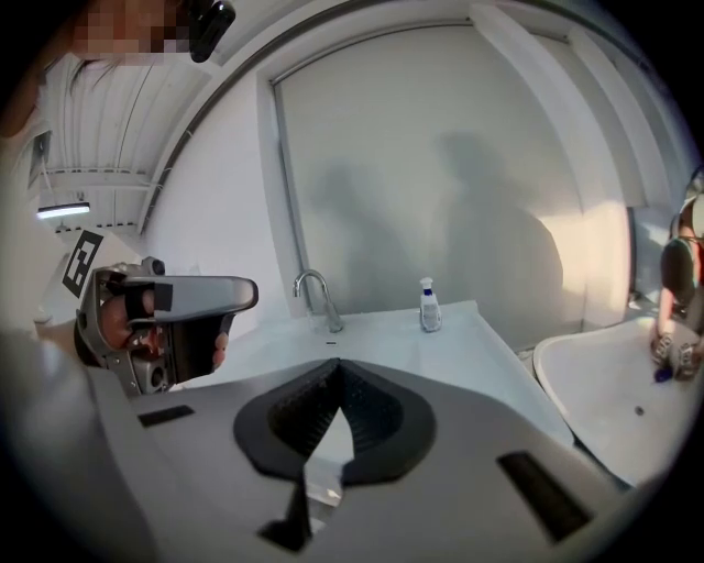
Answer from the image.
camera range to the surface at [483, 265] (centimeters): 55.6
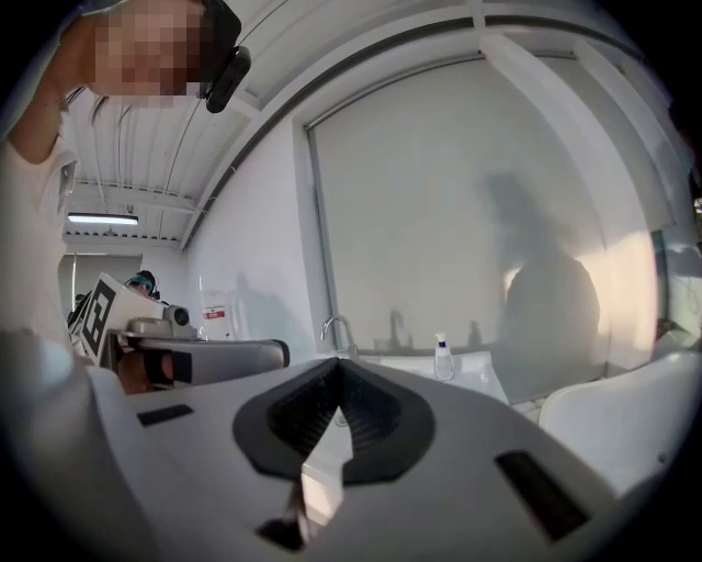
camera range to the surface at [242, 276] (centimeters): 120.2
